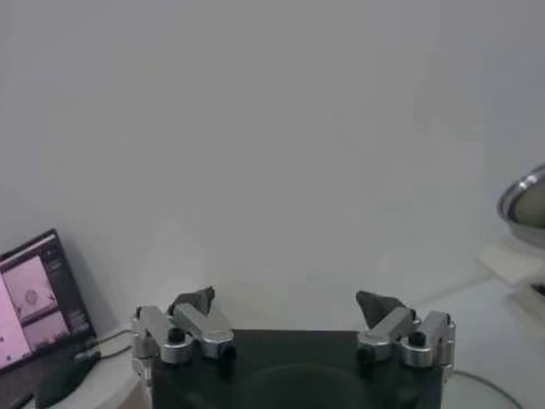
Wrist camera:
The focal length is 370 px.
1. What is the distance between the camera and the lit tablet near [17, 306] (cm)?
Roughly 82.0cm from the viewpoint.
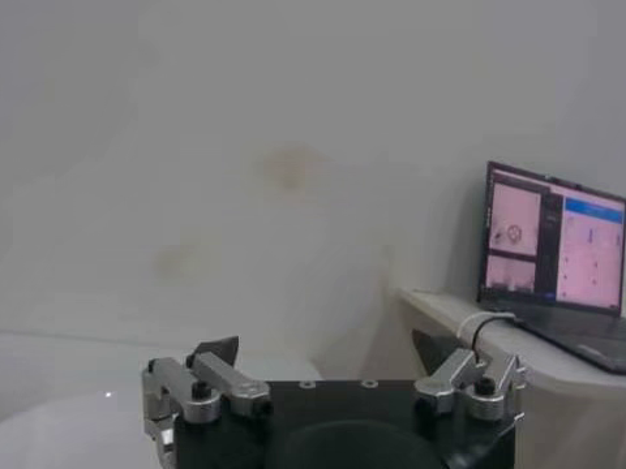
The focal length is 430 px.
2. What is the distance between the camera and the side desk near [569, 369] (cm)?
Roughly 49.6cm from the viewpoint.
